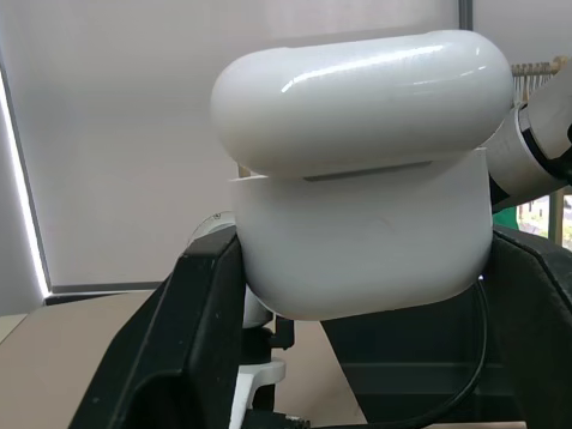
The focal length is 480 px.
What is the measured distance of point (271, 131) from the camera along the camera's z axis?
0.245ft

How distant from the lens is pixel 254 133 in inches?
2.98

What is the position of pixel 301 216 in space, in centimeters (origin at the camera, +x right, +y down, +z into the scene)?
(0.3, 0.0, 8.9)

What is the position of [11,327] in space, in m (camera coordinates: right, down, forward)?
(-0.380, 0.158, 0.674)

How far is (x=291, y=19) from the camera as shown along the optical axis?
104.0cm

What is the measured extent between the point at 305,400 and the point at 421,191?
367 millimetres

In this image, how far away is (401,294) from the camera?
9.0 cm

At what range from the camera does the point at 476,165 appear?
8.6cm

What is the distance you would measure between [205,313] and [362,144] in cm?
3.6

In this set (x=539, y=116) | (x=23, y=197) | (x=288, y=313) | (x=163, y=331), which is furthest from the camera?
(x=23, y=197)

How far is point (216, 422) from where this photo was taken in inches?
2.79

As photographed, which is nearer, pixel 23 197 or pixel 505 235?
pixel 505 235

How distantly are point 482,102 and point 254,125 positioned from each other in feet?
0.120

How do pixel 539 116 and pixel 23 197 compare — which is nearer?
pixel 539 116

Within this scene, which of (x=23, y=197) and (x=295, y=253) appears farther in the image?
(x=23, y=197)

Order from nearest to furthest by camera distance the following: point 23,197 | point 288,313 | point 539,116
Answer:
1. point 288,313
2. point 539,116
3. point 23,197

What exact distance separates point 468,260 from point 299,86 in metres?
0.047

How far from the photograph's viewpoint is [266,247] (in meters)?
0.091

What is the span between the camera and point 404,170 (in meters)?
0.087

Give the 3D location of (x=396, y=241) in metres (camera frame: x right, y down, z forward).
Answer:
(0.021, 0.005, 0.089)

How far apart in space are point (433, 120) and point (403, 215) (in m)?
0.021

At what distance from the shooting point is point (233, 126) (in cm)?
7.7

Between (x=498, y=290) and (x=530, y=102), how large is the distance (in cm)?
27.0
